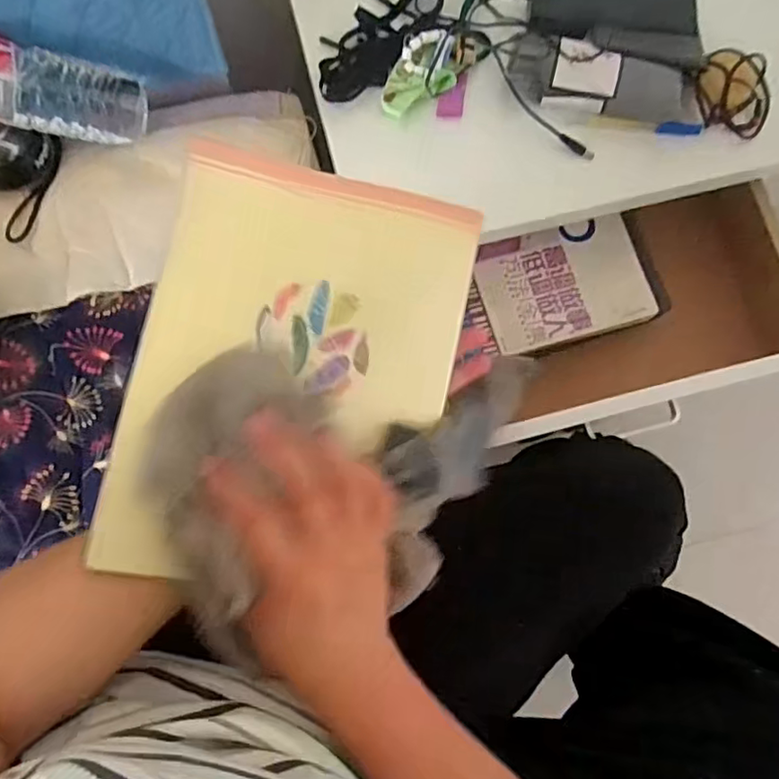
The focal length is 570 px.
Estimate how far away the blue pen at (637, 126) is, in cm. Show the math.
Edges: (584, 122), (704, 130)
Actual span parallel to the image plane ≈ 10.8 cm
Span in pixels = √((704 - 584)² + (130 - 122)²) = 120 px
Distance = focal length × actual span / span in pixels = 570 × 10.8 / 120 = 51.3 cm
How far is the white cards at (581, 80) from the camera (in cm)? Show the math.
Edges: (542, 74), (618, 85)
Actual span parallel to the image plane ≈ 6.8 cm
Span in pixels = √((618 - 542)² + (85 - 74)²) = 77 px
Distance = focal length × actual span / span in pixels = 570 × 6.8 / 77 = 50.3 cm
